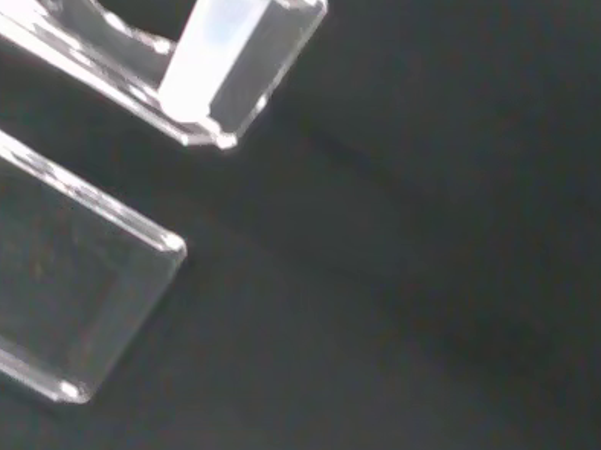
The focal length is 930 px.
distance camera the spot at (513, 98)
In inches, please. 24.6 inches
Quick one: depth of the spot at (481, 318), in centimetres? 51.4 centimetres
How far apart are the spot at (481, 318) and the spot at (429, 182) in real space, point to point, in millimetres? 91 millimetres
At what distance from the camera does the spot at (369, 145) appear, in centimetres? 55.0 centimetres
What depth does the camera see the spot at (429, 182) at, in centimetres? 55.3 centimetres
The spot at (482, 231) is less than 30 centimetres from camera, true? No
